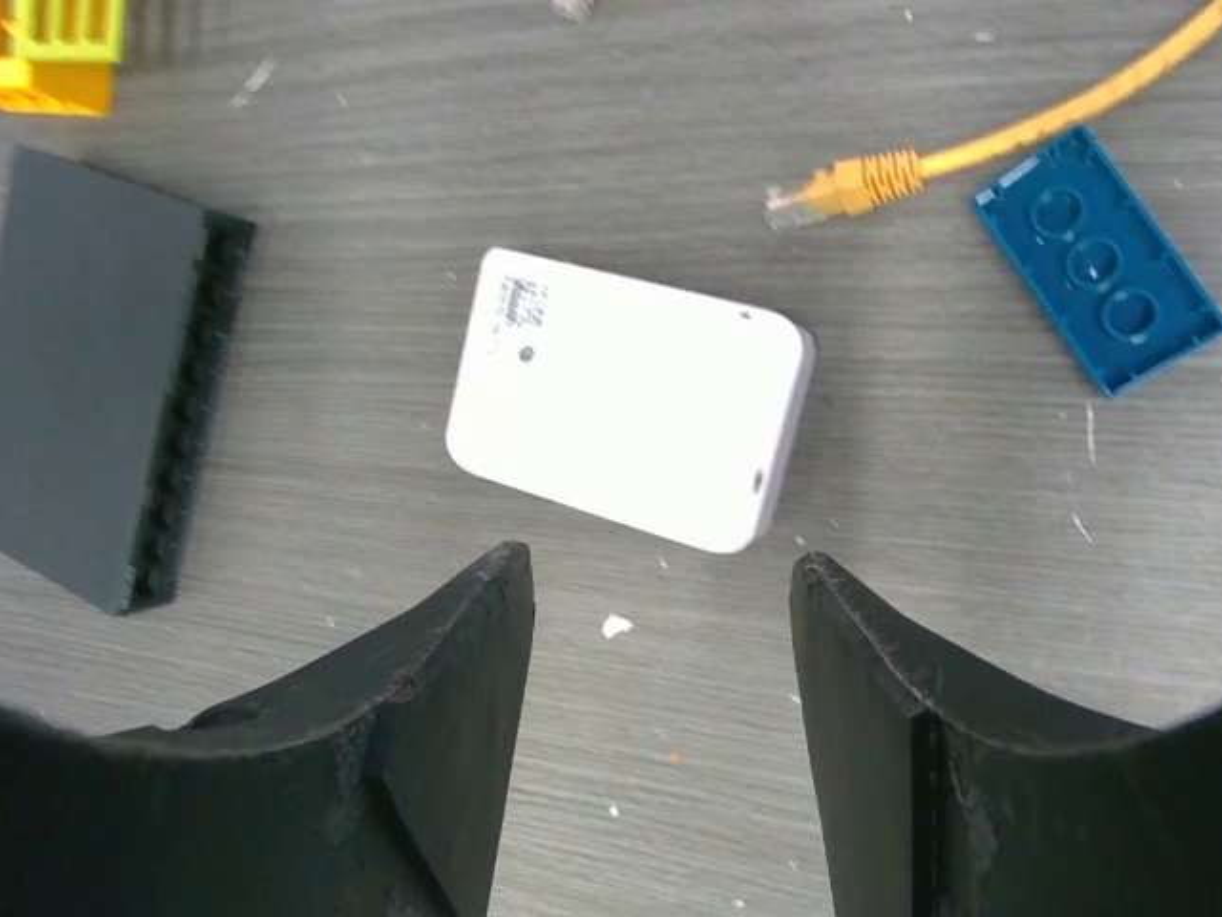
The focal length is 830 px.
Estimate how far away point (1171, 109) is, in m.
0.211
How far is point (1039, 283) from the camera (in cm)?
21.6
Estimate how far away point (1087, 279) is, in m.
0.212
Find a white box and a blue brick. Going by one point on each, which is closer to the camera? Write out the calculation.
White box: pixel (632, 386), depth ≈ 23.9 cm
Blue brick: pixel (1121, 295), depth ≈ 20.7 cm
Compare the depths: 20.7 < 23.9
Answer: blue brick
